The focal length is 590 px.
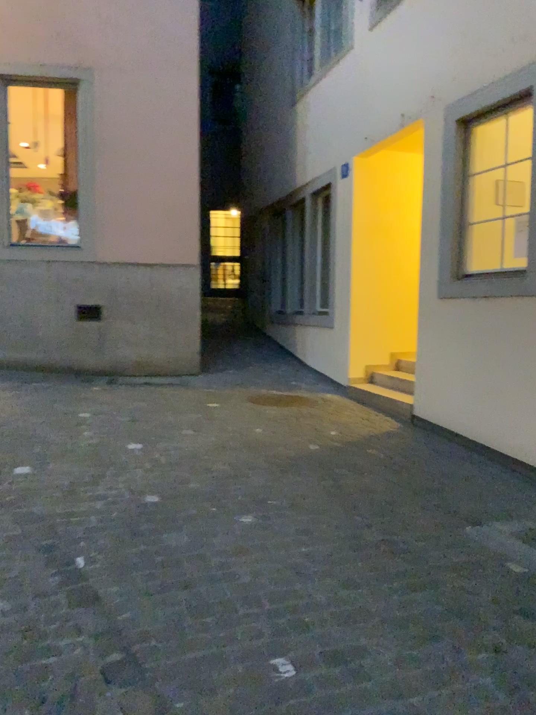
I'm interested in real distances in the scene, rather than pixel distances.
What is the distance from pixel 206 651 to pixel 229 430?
8.71 ft

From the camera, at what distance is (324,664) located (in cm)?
200

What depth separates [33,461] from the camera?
3.79 m

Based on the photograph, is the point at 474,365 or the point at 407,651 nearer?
the point at 407,651

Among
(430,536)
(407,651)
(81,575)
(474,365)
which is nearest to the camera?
(407,651)

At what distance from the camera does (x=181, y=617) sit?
2.24 meters

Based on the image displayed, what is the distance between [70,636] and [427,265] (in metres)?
3.85

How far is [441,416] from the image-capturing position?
4.79m

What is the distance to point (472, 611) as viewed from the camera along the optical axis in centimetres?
236

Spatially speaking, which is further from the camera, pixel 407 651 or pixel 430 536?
pixel 430 536

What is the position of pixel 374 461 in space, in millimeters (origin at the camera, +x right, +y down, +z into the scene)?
(751, 778, 4160)

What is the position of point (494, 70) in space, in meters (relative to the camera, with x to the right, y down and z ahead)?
(1.59, -1.96, 4.16)

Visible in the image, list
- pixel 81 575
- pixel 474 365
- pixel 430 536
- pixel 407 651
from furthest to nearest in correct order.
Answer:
1. pixel 474 365
2. pixel 430 536
3. pixel 81 575
4. pixel 407 651

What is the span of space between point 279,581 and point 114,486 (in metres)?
1.32

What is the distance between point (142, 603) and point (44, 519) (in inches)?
36.2

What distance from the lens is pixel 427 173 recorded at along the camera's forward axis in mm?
4816

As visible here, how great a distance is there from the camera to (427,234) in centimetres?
484

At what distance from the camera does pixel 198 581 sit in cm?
251

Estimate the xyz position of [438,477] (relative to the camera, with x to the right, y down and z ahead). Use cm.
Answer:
(113, 84, 390)

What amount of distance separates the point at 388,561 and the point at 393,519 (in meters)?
0.49

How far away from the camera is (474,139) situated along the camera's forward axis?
457 centimetres

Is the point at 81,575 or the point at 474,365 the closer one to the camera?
the point at 81,575

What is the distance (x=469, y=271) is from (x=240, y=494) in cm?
261
